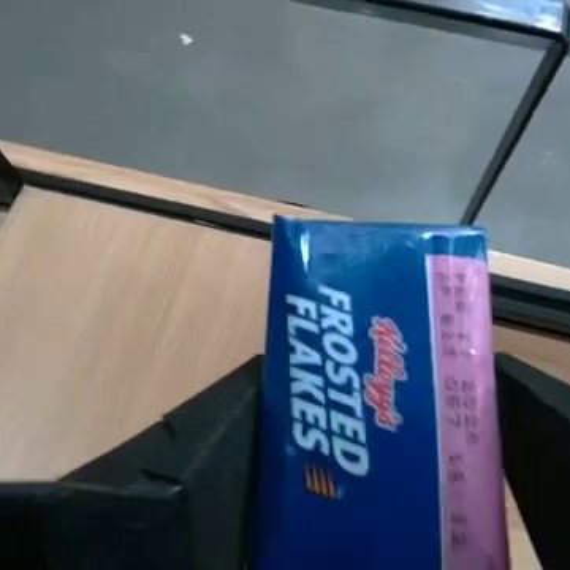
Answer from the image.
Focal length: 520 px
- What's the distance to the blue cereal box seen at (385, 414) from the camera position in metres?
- Approximately 0.08 meters.
